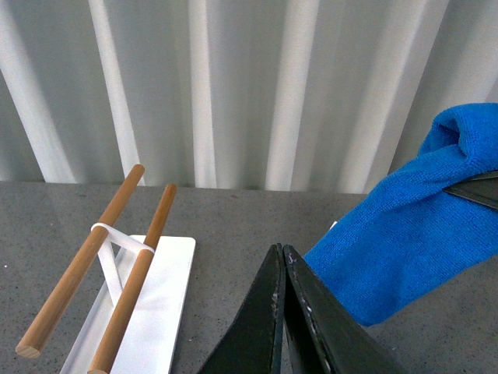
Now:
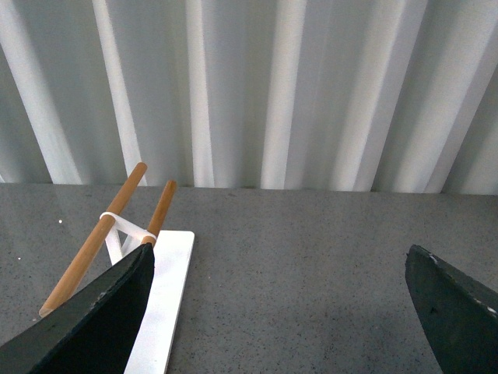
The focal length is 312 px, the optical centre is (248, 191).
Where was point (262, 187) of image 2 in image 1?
[267, 188]
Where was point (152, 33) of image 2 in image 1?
[150, 21]
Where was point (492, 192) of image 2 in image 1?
out of view
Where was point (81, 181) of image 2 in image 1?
[74, 180]
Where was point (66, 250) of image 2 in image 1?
[57, 257]
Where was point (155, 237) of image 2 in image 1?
[152, 249]
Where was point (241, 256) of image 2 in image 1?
[246, 266]
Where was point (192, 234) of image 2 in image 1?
[193, 240]
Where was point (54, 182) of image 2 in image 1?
[46, 181]
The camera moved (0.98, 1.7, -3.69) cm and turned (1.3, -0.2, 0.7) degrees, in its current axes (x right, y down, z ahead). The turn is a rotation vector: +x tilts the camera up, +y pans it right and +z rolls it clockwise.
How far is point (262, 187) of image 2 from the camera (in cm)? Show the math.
Same point in image 1: (267, 188)
Lens distortion: small
Without the rotation = (267, 188) rotated by (-1.3, 0.2, -0.7) degrees = (268, 195)
Disparity in y = 195 - 187 = 8 px, too small to triangulate
Depth by eye ≈ 68.2 cm
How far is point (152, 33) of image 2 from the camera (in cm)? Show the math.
Same point in image 1: (150, 21)
Lens distortion: small
Without the rotation = (150, 21) rotated by (-1.3, 0.2, -0.7) degrees = (150, 31)
Disparity in x = 150 - 152 = -2 px, too small to triangulate
Depth by eye ≈ 51.4 cm
